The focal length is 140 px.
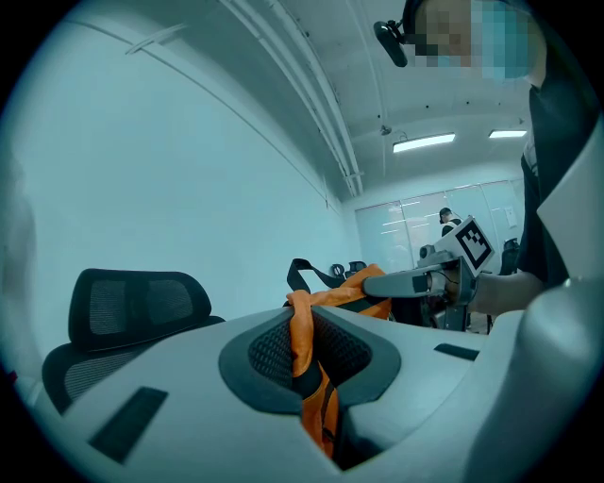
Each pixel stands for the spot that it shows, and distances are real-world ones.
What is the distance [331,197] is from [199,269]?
2.736 meters

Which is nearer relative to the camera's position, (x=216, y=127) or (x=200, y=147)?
(x=200, y=147)

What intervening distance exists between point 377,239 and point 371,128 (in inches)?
103.50

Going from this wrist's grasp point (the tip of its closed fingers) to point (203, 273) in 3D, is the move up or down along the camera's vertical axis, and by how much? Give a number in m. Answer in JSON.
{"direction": "down", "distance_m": 0.093}

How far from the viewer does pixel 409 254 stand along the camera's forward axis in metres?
2.973

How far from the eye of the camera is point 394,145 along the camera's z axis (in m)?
2.173

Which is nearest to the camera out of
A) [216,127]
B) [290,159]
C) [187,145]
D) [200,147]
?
[187,145]

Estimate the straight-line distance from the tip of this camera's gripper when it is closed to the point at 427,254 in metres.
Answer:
0.205

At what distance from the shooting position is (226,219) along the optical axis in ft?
2.143

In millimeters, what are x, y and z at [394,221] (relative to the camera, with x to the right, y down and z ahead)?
(2331, -408, 3262)

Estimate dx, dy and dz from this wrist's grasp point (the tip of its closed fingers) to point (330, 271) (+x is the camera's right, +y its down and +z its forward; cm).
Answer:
(38.0, 41.7, 179.8)

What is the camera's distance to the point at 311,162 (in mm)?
2106

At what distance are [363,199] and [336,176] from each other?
3.192ft

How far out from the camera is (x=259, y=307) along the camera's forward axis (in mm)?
721

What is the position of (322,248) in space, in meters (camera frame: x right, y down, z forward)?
(0.247, 0.143, 1.768)

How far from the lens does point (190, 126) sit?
48.0 cm

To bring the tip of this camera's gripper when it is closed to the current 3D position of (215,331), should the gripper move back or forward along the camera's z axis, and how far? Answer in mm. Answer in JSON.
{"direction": "back", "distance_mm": 47}

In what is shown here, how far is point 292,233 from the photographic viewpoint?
1198 millimetres

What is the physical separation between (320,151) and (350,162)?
701 millimetres

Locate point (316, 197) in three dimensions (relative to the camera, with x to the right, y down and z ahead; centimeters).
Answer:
(20.0, -56.6, 198.3)

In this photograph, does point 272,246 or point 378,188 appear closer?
point 272,246

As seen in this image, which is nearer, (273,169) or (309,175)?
(273,169)

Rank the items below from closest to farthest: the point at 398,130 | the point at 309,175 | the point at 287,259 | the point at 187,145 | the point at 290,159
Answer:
the point at 187,145, the point at 287,259, the point at 290,159, the point at 309,175, the point at 398,130

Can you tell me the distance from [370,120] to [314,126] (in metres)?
1.241

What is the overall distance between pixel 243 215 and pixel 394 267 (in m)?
3.556

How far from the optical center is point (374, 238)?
3.411m

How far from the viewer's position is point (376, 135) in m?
2.598
